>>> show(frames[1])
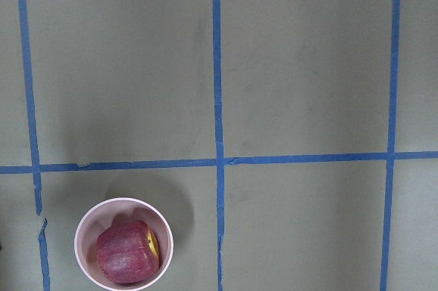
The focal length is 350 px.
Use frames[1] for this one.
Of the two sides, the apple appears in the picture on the left.
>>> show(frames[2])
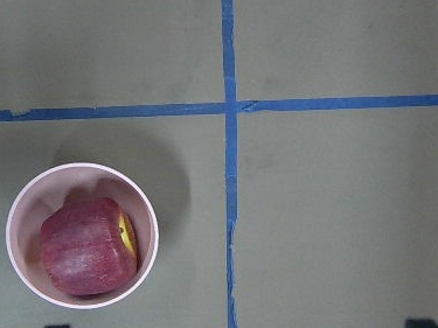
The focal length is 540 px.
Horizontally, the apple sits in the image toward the left.
